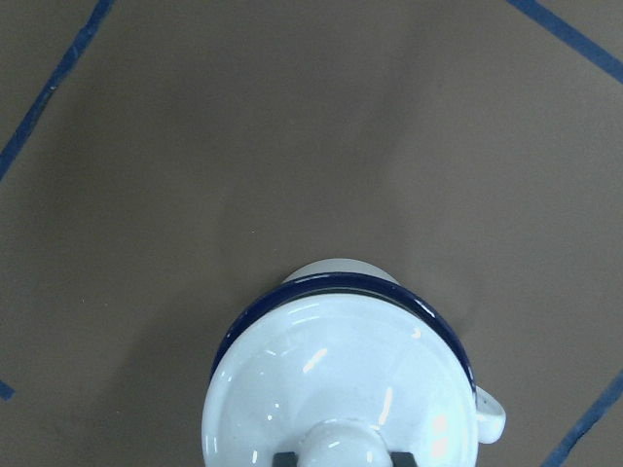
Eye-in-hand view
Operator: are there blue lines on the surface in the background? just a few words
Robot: yes, dark blue lines
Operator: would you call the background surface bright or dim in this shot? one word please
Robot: dim
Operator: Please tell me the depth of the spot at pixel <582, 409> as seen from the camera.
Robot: About 0.280 m from the camera.
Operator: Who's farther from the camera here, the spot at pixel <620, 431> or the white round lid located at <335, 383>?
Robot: It's the spot at pixel <620, 431>.
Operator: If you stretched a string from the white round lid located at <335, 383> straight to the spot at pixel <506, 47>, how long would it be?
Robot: It comes to 0.224 m.
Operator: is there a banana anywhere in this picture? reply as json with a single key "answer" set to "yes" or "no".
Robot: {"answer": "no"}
